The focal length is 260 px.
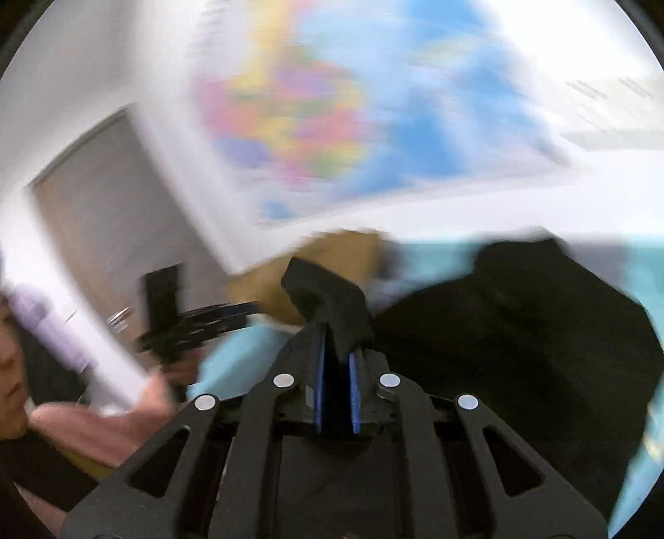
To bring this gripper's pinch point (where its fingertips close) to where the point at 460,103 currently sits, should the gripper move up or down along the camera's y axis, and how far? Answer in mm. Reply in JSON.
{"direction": "up", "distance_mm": 253}

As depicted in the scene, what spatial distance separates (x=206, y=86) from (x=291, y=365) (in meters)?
0.846

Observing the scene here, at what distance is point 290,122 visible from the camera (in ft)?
1.577

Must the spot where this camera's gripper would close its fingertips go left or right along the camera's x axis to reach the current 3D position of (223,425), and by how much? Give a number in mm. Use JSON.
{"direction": "left", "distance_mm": 33}

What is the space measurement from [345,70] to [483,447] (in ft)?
1.500

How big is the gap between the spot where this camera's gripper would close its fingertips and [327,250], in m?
0.410

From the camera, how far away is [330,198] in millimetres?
572

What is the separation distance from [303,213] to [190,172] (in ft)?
2.847

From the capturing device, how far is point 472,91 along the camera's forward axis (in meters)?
0.229

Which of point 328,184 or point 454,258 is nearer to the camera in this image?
point 454,258

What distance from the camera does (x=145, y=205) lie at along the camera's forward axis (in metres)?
1.337

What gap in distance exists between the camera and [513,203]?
29.2 centimetres

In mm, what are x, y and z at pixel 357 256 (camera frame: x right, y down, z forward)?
(49, -24, 496)

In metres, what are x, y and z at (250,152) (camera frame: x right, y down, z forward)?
(-0.235, -0.336, 0.658)

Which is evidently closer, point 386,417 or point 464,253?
point 386,417

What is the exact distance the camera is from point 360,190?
49.3cm

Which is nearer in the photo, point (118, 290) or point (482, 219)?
point (482, 219)

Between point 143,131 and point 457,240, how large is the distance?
2.044 m

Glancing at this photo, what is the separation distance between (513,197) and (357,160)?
0.918 feet

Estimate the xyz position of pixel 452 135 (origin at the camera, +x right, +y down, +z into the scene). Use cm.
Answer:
(16.8, -18.6, 29.4)

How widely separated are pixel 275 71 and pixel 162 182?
1436mm

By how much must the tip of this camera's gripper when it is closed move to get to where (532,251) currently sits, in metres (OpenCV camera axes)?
(0.276, -0.061, 0.147)

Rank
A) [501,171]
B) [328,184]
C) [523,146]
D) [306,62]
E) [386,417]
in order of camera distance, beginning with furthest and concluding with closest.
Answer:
[328,184]
[306,62]
[501,171]
[523,146]
[386,417]

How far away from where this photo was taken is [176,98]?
719 millimetres

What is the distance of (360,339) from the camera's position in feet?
0.323

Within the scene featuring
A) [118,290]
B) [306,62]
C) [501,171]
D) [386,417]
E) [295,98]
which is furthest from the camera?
[118,290]

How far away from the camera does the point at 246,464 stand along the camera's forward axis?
44 millimetres
